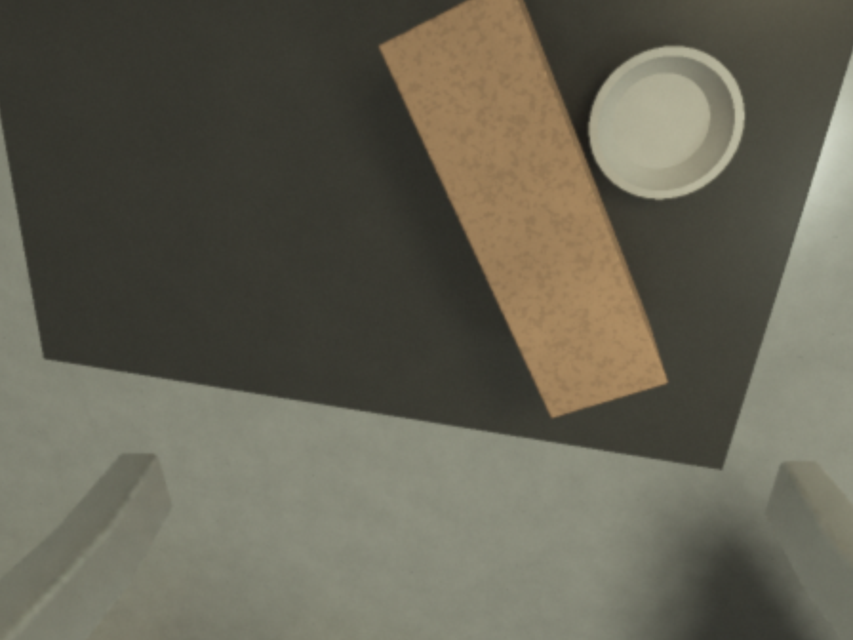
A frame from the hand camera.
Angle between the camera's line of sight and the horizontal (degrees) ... 62
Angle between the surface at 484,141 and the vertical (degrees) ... 90
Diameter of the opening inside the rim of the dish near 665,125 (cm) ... 7
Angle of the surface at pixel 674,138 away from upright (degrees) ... 90
